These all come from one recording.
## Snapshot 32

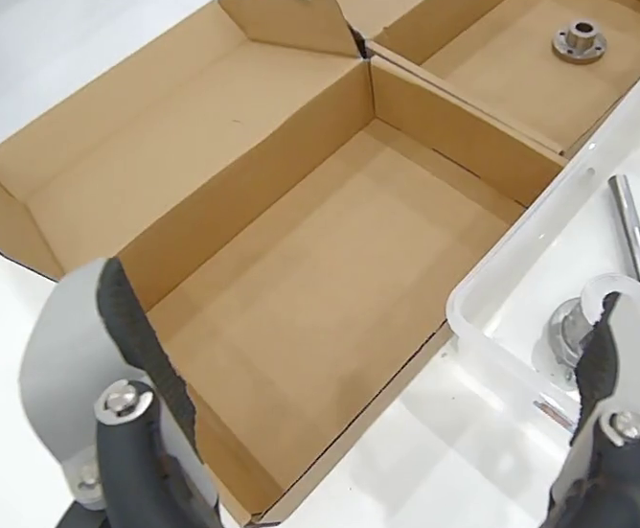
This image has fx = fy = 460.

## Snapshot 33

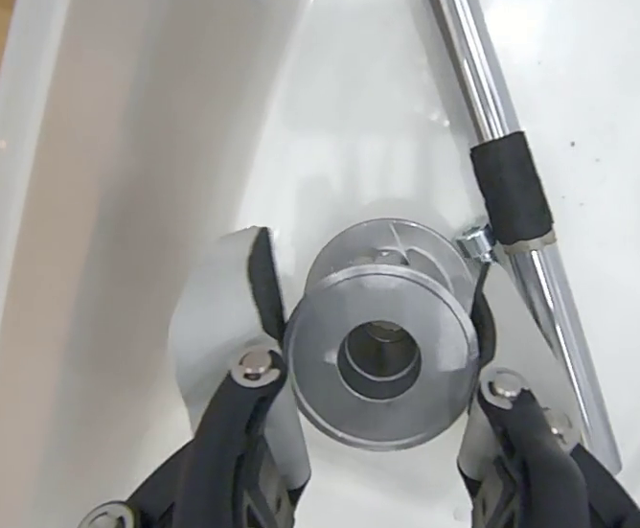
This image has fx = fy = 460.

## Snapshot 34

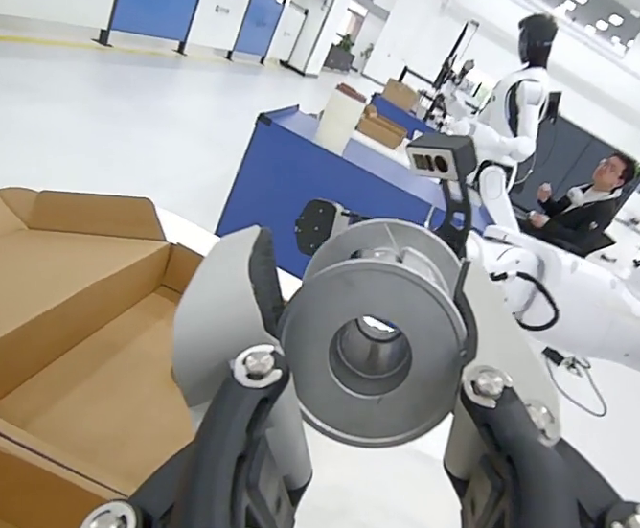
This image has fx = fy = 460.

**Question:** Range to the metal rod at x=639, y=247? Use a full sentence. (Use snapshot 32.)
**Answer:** The metal rod at x=639, y=247 appears at a camera distance of 33.3 cm.

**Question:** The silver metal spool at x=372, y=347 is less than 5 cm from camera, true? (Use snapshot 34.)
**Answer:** No

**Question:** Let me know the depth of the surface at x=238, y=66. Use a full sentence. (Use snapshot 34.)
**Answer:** From the lens, the surface at x=238, y=66 is about 565.3 cm away.

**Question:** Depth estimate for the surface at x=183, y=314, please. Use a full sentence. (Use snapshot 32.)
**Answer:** The camera is separated from the surface at x=183, y=314 by 38.3 cm.

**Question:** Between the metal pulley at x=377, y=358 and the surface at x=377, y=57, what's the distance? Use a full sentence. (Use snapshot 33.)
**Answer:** The surface at x=377, y=57 lies at a distance from the metal pulley at x=377, y=358 of about 10.1 cm.

